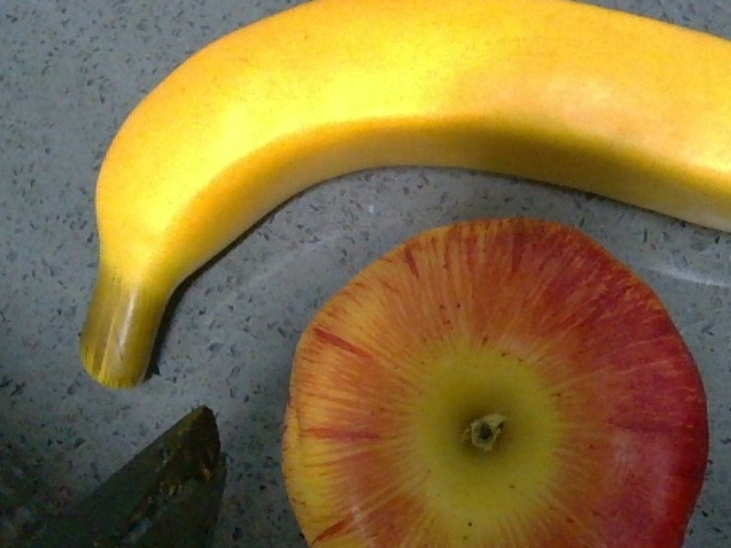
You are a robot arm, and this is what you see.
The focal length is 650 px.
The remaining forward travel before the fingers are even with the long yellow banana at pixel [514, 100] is 2.2 inches.
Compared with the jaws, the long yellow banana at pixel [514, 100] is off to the right.
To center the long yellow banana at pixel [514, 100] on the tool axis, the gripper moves 0.5 inches to the right and 1.4 inches up.
